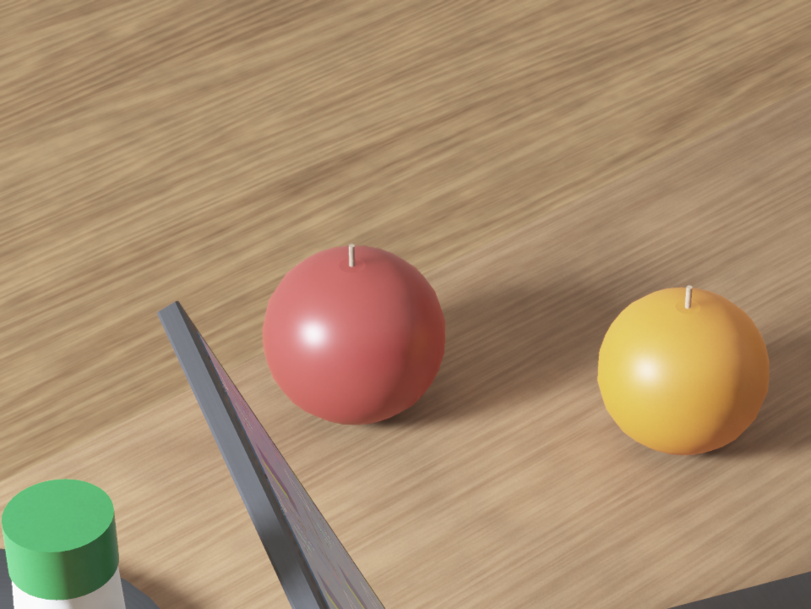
What is the distance between the camera and the surface at (106, 135)? Give it in meters. Reply in plain English. Answer: 2.808 metres or so.
What's the z-distance of the surface at (385, 290) from the camera? Give it in meters. Reply in plain English. Answer: 0.979 metres.
How do the surface at (111, 597) and the surface at (372, 262) compare, which is closer to the camera? Reply in plain English. Answer: The surface at (111, 597).
please estimate depth for the surface at (49, 606)
Give it in meters. Reply in plain English. Answer: That's 0.615 metres.
Does the surface at (708, 217) appear deeper in the image than the surface at (380, 244)? Yes or no? Answer: No.
Quick check: how far is the surface at (385, 290) from the surface at (49, 606)? Give it in meters. Reply in plain English. Answer: It comes to 0.384 metres.
